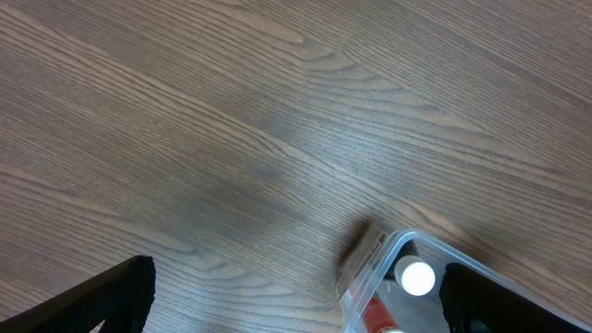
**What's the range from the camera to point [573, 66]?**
The depth at point [573, 66] is 38.0 cm.

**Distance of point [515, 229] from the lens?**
From where the picture was taken, point [515, 229] is about 38.6 cm away.

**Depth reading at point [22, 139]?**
Point [22, 139] sits 33.9 cm from the camera.

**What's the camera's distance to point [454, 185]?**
From the viewpoint of this photo, point [454, 185] is 37.7 cm away.

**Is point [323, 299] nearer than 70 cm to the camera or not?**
yes

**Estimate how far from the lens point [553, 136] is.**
The depth at point [553, 136] is 38.3 cm.

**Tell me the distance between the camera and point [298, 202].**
The photo places point [298, 202] at a depth of 36.4 cm.

